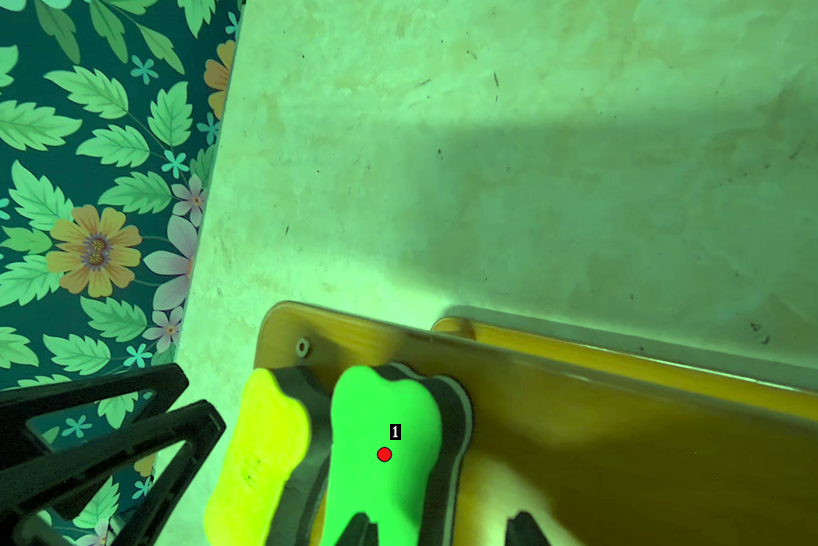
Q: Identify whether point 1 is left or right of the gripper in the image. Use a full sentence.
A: Point 1 is positioned to the gripper's left.
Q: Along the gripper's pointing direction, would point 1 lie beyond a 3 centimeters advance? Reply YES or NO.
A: NO.
